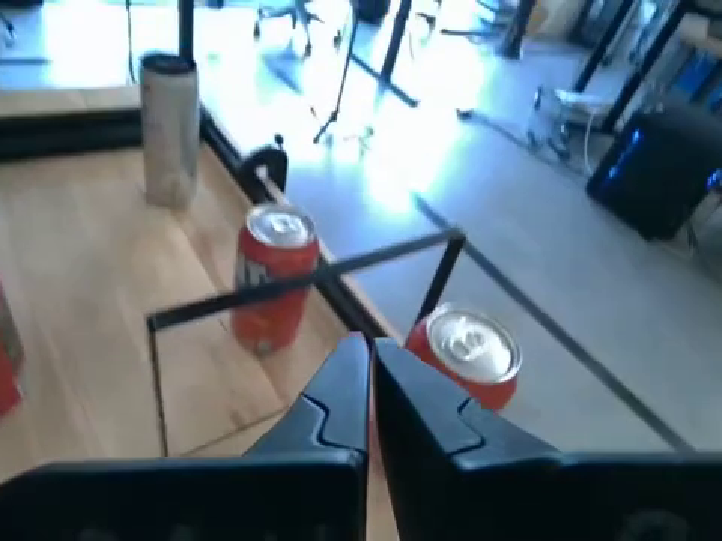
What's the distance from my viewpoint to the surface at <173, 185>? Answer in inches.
21.0 in
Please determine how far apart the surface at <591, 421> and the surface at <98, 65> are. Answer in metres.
2.892 m
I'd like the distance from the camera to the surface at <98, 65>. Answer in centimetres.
258.5 cm
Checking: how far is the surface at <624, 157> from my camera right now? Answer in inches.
106.2 in
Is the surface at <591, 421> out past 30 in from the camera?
Yep
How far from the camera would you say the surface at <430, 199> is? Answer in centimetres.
243.3 cm
